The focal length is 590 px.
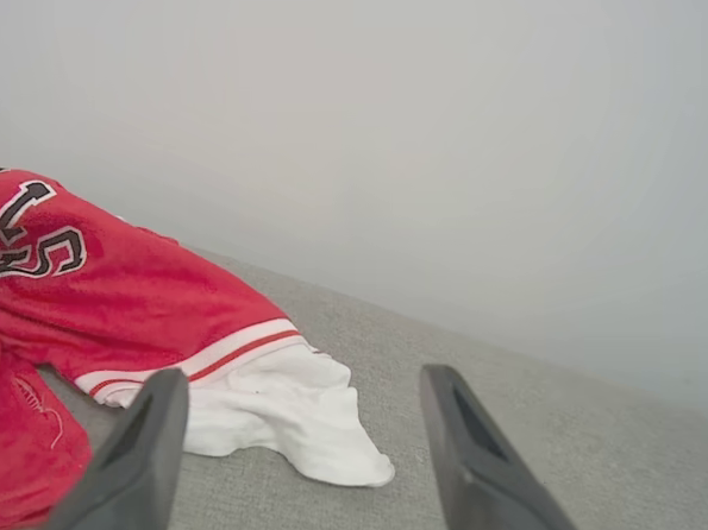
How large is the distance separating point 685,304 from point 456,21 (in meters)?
0.403

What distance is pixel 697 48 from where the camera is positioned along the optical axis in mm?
530

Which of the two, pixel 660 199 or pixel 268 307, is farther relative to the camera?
pixel 660 199

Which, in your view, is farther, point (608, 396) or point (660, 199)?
point (660, 199)

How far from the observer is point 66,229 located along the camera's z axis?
10.30 inches

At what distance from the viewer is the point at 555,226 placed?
1.962 ft

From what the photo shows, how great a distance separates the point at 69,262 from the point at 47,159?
319 millimetres

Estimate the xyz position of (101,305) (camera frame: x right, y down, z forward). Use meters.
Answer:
(-0.120, 0.019, 0.271)

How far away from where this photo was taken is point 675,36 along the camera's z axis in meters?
0.524

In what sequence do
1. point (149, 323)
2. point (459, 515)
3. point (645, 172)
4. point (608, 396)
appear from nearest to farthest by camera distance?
1. point (459, 515)
2. point (149, 323)
3. point (608, 396)
4. point (645, 172)

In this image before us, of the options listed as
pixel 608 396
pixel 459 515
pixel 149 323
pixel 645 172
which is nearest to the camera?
pixel 459 515

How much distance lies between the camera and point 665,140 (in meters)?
0.568

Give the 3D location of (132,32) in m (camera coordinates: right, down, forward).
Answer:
(-0.184, -0.193, 0.479)

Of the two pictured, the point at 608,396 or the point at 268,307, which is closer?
the point at 268,307

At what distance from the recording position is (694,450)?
428 mm

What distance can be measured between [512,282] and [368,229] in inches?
6.47

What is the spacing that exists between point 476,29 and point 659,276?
0.333 m

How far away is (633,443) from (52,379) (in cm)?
36.3

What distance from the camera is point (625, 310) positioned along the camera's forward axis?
0.655 meters

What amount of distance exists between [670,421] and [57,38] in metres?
0.577

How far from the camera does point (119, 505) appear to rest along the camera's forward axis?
7.5 cm

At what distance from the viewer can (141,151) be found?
0.528 m

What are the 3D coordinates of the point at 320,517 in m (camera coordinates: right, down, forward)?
(-0.015, 0.113, 0.257)
